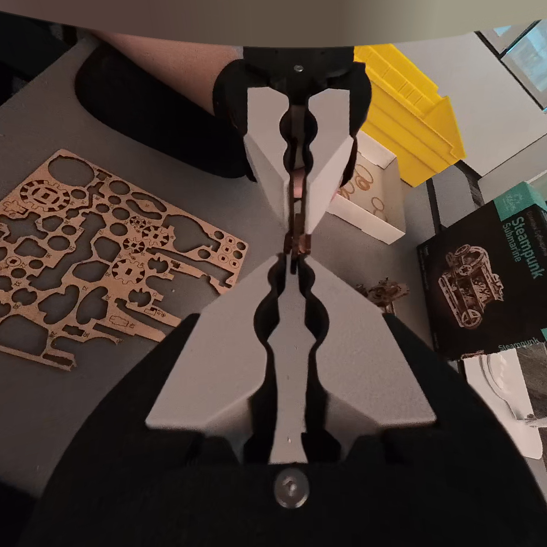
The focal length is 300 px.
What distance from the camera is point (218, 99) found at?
275 mm

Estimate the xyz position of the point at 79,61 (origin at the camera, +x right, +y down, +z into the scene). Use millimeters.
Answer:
(-196, -216, 325)

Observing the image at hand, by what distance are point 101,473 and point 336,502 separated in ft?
0.144

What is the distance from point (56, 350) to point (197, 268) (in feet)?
0.395

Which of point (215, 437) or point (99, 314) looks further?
point (99, 314)

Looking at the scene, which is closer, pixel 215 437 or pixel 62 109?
pixel 215 437

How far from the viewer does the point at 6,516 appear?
0.156 m

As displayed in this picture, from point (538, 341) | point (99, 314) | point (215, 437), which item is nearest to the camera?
point (215, 437)

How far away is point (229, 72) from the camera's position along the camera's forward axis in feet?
0.638

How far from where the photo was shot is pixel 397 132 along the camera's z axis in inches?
19.16

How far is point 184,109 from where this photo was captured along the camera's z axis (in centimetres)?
34.2

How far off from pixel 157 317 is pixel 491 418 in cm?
23.4

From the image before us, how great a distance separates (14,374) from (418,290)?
45.9 centimetres

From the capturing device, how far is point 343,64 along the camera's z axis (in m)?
0.189

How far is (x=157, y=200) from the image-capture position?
11.65 inches

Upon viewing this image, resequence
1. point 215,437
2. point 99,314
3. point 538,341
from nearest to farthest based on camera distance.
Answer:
point 215,437 → point 99,314 → point 538,341

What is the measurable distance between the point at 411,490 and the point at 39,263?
26.8cm

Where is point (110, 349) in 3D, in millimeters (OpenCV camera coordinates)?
(-118, 57, 225)

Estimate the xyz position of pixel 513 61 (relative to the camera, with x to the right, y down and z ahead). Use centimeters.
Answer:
(198.3, -174.3, 234.1)

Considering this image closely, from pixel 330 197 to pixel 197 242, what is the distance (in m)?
0.176

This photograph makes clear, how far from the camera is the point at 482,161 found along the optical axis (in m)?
2.970

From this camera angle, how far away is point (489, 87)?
245.2cm
